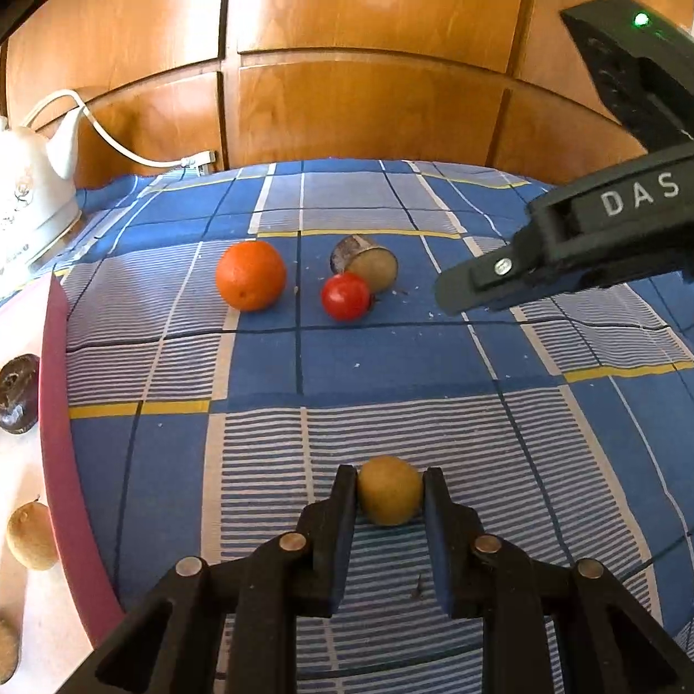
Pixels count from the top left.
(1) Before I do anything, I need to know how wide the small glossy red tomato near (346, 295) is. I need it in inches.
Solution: The small glossy red tomato near (346, 295): about 1.0 inches.
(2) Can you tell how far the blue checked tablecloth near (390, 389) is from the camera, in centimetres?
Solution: Its depth is about 15.6 centimetres.
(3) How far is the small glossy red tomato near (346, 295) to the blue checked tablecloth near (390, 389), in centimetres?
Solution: My estimate is 5.4 centimetres.
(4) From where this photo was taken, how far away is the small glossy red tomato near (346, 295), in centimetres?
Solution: Approximately 16.9 centimetres.
